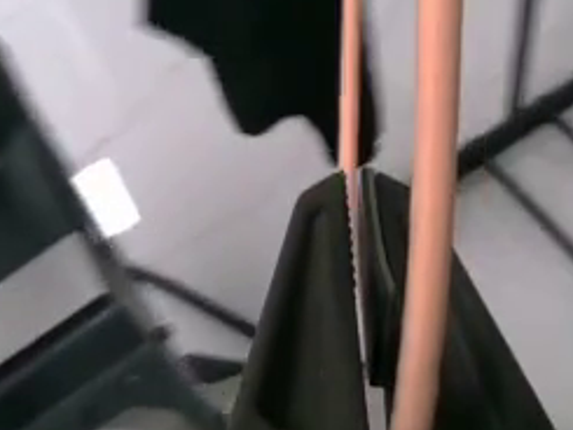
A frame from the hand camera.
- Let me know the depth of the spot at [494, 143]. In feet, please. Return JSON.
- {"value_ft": 4.1}
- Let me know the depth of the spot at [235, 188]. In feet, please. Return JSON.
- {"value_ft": 4.3}
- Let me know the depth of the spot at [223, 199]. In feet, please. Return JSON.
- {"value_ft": 4.2}
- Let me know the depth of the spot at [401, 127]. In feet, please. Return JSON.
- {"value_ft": 4.3}
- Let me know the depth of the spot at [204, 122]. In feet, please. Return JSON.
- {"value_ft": 4.5}
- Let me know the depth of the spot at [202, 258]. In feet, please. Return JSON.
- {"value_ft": 4.1}
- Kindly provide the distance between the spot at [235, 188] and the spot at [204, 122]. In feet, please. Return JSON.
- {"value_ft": 0.5}
